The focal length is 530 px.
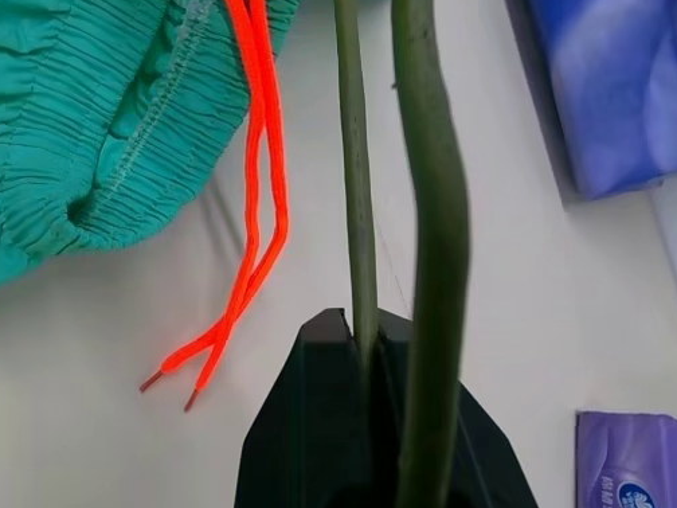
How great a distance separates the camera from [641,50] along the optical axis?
39.5 cm

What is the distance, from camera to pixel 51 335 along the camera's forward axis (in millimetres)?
168

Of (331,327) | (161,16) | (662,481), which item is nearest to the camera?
(331,327)

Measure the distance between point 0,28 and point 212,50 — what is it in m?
0.05

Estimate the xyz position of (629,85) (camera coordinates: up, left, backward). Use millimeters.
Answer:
(121, -209, -399)

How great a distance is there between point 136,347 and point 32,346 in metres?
0.04

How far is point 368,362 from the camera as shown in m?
0.08

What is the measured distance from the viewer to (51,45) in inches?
5.37

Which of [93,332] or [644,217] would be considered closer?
[93,332]

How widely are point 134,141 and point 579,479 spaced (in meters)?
0.37

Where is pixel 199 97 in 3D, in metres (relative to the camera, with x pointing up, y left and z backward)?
(0.044, 0.039, -0.150)

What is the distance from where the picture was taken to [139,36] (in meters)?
0.14

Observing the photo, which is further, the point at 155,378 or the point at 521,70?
the point at 521,70

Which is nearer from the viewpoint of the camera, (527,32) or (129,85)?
(129,85)

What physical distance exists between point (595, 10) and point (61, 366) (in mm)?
422

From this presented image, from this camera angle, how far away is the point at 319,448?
0.06 m

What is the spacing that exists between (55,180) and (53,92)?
0.02 metres

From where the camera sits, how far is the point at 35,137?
0.446ft

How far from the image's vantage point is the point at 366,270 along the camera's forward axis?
8.6 cm

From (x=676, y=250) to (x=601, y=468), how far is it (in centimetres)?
28.1

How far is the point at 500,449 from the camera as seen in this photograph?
6.7cm

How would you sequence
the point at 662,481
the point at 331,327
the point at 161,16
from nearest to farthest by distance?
the point at 331,327
the point at 161,16
the point at 662,481

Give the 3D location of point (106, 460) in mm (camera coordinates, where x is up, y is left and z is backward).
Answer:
(-71, 79, -174)
